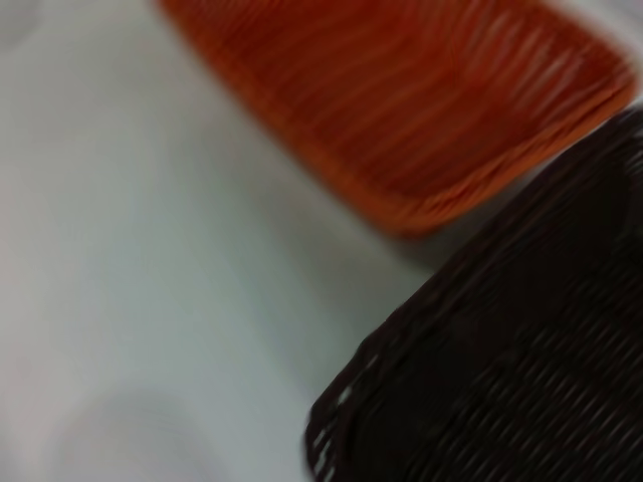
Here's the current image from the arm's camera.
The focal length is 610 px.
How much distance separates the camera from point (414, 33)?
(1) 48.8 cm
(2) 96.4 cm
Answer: (1) 48.8 cm
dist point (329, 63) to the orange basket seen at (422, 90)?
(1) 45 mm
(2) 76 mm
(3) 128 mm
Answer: (2) 76 mm
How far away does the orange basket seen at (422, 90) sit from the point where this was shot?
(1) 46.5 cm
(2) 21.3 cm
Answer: (1) 46.5 cm
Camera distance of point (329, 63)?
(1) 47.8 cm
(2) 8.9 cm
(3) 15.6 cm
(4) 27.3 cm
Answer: (1) 47.8 cm
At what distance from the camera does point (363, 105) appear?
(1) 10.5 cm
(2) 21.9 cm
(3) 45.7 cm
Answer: (3) 45.7 cm
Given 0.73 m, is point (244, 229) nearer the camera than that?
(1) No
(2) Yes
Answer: (2) Yes
